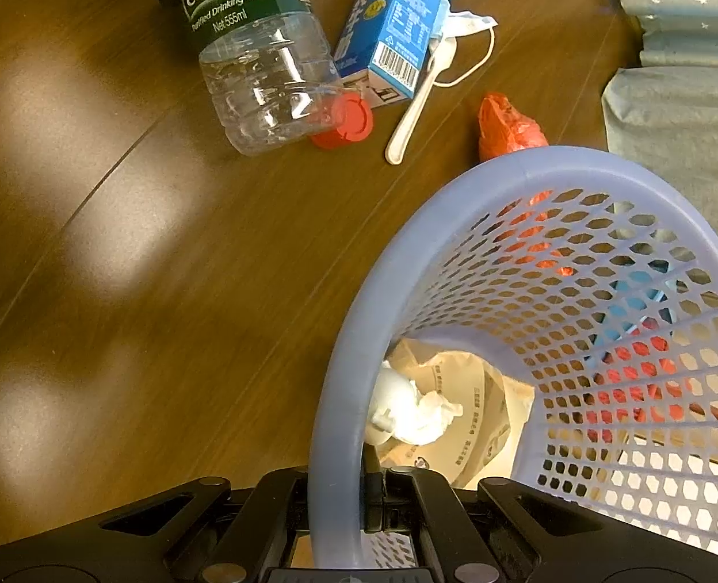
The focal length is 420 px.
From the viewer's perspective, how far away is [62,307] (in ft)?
0.483

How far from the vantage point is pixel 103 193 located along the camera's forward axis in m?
0.153

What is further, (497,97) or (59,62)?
(497,97)

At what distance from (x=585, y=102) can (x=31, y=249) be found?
1.466 feet

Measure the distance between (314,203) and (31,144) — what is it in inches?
5.34

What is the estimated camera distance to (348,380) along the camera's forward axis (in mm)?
89

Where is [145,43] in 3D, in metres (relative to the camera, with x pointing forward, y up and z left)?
(0.153, 0.113, 0.091)

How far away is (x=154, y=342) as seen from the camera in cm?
17.1

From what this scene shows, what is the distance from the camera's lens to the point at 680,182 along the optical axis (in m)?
0.374

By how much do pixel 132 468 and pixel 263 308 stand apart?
9.6 cm

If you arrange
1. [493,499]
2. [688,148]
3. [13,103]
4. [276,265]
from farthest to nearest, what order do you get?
[688,148], [276,265], [13,103], [493,499]

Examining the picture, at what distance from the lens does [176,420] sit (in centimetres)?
17.8

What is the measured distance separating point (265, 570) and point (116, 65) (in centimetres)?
19.0

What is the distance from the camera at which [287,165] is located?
0.659 ft

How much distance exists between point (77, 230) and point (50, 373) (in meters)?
0.059

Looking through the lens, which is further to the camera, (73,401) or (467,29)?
(467,29)

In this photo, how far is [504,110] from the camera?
0.259 metres

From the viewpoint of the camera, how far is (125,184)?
159mm

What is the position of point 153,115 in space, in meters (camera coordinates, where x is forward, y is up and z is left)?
(0.161, 0.077, 0.085)

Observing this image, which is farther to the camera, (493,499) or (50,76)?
(50,76)

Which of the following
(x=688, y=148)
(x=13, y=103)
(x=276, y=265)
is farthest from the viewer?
(x=688, y=148)

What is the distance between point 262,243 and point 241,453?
0.100 m

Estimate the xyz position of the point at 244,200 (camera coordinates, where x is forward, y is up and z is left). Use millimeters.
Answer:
(190, 42, 50)
